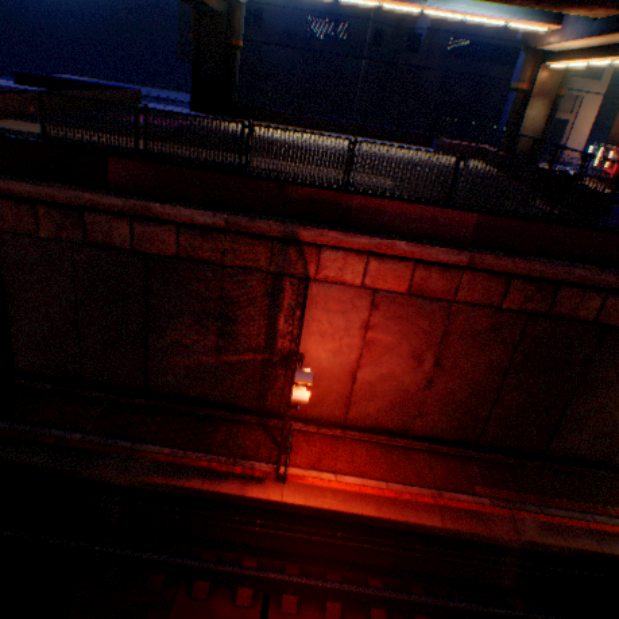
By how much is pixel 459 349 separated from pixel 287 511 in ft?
20.1

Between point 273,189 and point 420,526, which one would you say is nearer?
point 273,189

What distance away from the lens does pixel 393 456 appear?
13017 millimetres

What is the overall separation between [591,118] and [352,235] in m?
40.1

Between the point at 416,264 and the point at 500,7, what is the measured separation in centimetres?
1997

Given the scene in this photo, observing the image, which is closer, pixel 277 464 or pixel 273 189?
pixel 273 189

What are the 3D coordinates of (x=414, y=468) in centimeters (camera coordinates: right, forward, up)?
(297, 1275, -444)

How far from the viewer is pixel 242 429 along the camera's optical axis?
13.0 meters

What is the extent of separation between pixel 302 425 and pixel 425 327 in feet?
15.6

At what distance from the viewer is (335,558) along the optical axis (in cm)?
1156

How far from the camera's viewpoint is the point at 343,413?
13.3 meters

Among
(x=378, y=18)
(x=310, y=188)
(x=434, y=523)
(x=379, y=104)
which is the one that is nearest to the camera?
(x=310, y=188)

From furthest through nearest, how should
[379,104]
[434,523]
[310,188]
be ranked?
[379,104] → [434,523] → [310,188]

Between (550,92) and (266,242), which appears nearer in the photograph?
(266,242)

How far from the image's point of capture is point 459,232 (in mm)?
10554

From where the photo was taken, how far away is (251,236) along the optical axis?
419 inches

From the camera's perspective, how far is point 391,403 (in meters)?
13.0

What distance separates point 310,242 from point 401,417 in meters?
6.15

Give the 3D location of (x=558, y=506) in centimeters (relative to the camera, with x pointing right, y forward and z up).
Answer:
(673, 1235, -525)

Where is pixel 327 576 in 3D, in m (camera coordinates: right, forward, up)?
(0.41, 10.89, -6.26)

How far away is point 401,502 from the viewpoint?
11.7 meters

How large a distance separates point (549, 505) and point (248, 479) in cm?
813

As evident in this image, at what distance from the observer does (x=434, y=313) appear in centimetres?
1148
